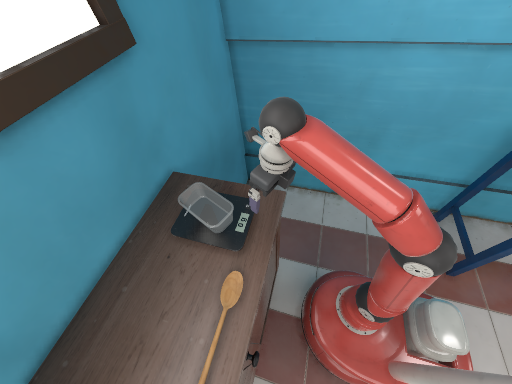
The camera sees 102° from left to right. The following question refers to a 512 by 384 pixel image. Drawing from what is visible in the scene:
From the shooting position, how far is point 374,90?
97.9 cm

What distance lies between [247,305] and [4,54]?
0.616 m

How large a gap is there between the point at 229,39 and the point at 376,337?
137.2 cm

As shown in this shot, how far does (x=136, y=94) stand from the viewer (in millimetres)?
553

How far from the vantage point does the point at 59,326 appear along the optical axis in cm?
46.7

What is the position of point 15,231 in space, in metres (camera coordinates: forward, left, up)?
(0.365, 0.425, -0.070)

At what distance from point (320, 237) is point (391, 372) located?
30.66 inches

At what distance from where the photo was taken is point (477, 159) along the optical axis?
1.105 metres

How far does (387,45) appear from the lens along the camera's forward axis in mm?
836

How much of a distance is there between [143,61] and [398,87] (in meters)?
1.037

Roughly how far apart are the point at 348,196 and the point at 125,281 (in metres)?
0.571

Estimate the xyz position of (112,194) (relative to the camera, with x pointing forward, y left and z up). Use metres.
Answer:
(0.537, 0.374, -0.007)

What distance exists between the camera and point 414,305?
2.482 ft

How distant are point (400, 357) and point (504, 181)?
119.0 centimetres

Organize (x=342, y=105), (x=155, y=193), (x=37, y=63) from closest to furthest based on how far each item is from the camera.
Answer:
1. (x=37, y=63)
2. (x=155, y=193)
3. (x=342, y=105)

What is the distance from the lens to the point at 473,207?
1.333 meters

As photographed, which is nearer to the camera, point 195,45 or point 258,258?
point 258,258

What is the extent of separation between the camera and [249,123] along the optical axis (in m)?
1.332

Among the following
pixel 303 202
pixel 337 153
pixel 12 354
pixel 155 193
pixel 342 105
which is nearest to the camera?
pixel 337 153

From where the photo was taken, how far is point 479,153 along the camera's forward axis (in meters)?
1.077

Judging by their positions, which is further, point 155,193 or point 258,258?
point 155,193

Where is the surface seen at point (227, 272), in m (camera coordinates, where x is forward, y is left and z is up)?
(0.526, 0.073, -0.205)

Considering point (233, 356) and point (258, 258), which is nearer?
point (233, 356)
